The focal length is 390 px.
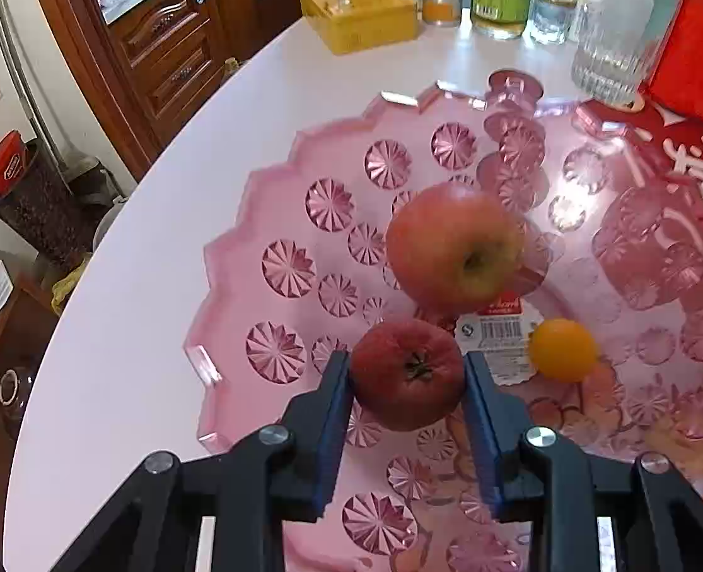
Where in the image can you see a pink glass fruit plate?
[252, 293]

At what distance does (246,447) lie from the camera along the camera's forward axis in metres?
0.077

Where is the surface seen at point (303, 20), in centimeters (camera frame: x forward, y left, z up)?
(43.0, 7.6, 35.1)

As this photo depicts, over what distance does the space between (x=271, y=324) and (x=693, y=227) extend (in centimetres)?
22.8

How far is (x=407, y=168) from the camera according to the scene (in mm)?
215

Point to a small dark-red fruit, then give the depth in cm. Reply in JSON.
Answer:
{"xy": [408, 375], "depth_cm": 10.0}

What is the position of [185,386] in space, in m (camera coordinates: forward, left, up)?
(0.209, 0.099, -0.059)

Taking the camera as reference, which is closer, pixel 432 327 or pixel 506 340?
pixel 432 327

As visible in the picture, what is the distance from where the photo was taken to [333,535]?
112mm

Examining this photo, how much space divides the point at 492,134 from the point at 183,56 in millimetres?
1267

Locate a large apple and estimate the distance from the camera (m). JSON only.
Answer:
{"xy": [454, 242], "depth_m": 0.164}

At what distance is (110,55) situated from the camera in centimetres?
72.5

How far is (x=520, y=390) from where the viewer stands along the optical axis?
181mm

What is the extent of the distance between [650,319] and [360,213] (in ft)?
0.567

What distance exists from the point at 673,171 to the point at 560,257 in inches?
3.56

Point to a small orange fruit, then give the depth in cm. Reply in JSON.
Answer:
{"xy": [564, 350], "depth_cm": 16.1}

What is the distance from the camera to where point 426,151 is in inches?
8.47

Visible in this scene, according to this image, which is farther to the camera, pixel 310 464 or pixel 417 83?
pixel 417 83

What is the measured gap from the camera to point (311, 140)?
0.197m

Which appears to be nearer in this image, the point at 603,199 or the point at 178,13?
the point at 603,199

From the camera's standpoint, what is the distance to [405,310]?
208 mm
